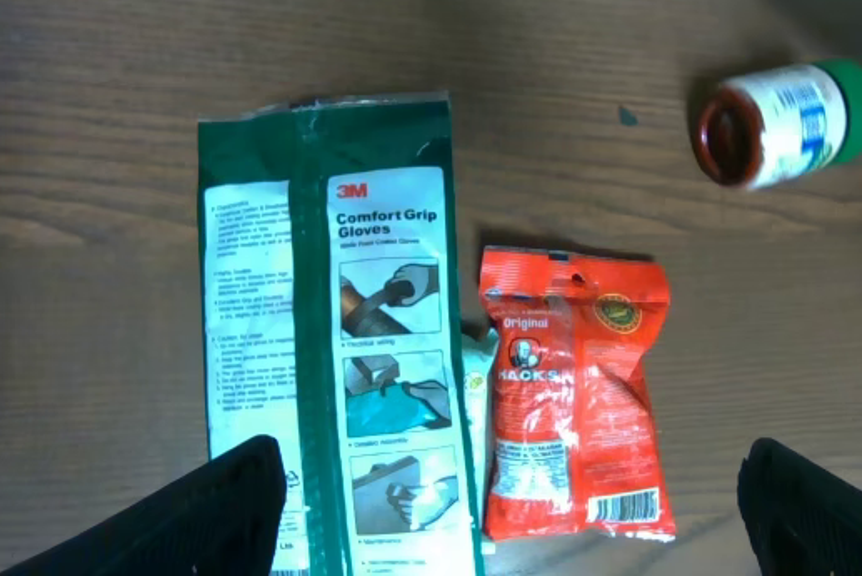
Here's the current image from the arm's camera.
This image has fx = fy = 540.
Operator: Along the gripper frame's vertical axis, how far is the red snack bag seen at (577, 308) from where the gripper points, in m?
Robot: 0.08 metres down
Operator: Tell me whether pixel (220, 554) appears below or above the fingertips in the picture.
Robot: below
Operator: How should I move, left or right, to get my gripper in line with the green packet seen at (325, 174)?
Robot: left
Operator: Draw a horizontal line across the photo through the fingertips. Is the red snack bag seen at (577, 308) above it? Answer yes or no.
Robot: yes
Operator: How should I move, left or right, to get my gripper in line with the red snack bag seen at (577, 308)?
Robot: right
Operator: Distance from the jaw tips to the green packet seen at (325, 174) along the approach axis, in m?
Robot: ~0.21 metres
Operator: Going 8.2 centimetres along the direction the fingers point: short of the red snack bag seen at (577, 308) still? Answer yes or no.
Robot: yes
